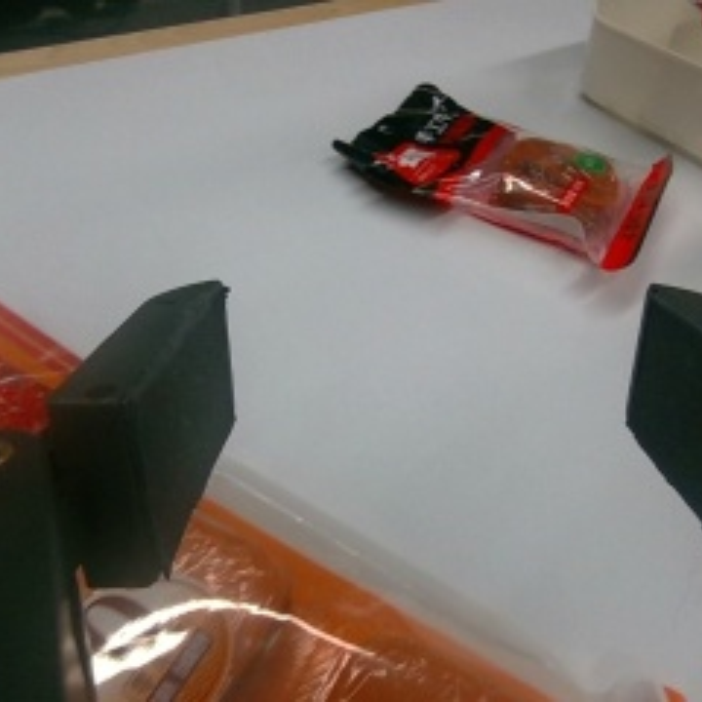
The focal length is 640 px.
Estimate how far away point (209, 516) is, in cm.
17.3
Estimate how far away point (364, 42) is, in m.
0.430
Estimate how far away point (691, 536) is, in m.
0.200
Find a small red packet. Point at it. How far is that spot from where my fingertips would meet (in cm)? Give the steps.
Where the fingertips would meet: at (422, 324), depth ~ 10.8 cm
Small red packet: at (577, 197), depth ~ 28.7 cm
Ahead = object depth - fingertip depth = 28.7 - 10.8 = 17.9 cm
Right of the fingertips ~ 7.8 cm
Down from the fingertips ~ -6.5 cm
Total distance = sqrt(ahead**2 + right**2 + down**2) = sqrt(17.9**2 + 7.8**2 + (-6.5)**2) = 20.6 cm
